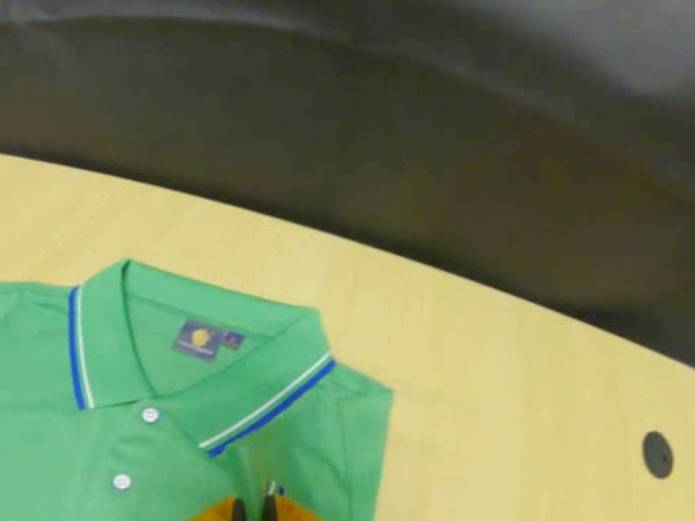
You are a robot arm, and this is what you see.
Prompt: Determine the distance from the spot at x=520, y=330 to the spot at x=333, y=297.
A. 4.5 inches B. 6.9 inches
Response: B.

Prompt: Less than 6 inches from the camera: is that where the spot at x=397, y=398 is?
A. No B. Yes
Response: A.

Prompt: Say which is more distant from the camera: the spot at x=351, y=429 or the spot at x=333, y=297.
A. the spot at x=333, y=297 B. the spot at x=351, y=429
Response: A.

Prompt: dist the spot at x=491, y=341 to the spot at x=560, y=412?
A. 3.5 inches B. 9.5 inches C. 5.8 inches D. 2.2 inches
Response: A.

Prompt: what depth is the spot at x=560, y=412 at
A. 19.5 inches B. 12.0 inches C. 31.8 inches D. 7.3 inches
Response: B.

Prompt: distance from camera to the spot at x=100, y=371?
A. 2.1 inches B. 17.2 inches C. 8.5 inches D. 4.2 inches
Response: C.

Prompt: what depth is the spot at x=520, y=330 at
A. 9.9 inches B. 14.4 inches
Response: B.

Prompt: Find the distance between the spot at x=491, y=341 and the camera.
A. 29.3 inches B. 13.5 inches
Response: B.

